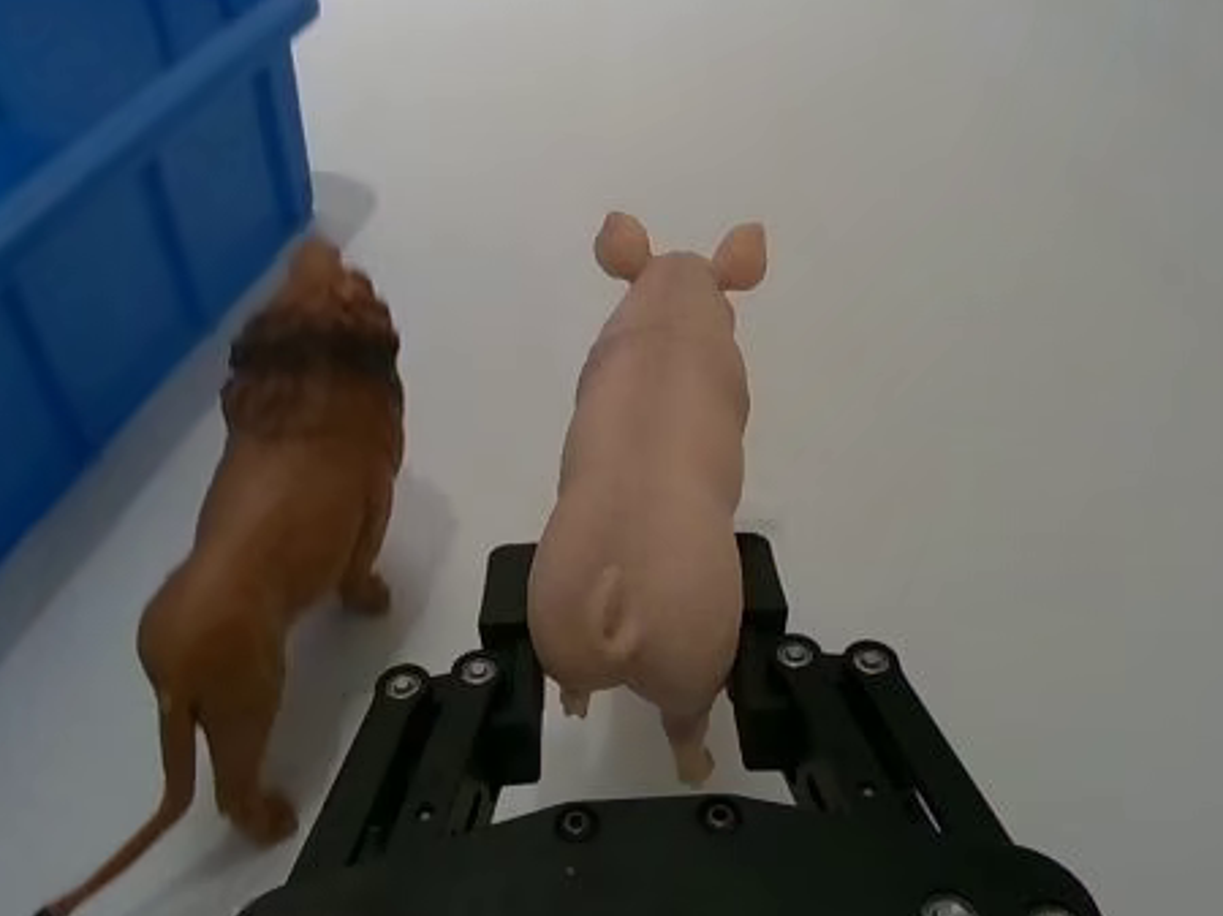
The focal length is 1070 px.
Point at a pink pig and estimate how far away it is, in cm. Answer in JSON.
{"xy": [659, 438], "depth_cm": 16.0}
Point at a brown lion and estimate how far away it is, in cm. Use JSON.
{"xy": [292, 506], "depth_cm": 18.2}
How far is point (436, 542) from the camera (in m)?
0.240
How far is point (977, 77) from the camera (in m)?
0.401
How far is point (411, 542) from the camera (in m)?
0.239
